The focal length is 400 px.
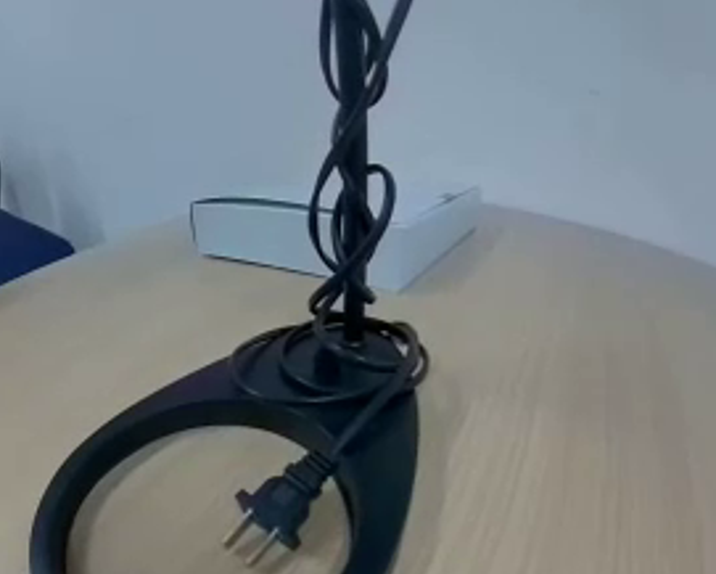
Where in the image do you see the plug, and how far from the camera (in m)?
(278, 519), 0.125 m

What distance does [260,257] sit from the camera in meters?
0.42

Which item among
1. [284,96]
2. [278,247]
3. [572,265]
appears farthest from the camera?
[284,96]

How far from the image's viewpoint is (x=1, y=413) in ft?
0.60

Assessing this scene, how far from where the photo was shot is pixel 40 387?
21.3cm

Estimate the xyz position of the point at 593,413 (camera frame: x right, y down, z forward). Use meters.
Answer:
(0.147, 0.067, 0.233)

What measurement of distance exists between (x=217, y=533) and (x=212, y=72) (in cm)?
113.3

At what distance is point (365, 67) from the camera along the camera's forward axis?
17.7cm

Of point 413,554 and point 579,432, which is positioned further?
point 579,432

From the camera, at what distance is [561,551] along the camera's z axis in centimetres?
14.1

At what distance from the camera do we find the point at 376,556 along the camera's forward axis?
0.12m

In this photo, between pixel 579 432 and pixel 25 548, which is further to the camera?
pixel 579 432

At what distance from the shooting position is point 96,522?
4.77 inches

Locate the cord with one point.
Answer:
[342, 78]

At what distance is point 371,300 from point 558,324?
20.5 cm

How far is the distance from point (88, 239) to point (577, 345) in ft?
5.68

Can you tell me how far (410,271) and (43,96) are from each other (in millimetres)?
1697

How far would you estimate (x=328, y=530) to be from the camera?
0.450 feet

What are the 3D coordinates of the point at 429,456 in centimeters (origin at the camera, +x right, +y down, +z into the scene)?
(3.8, 7.9, 18.7)
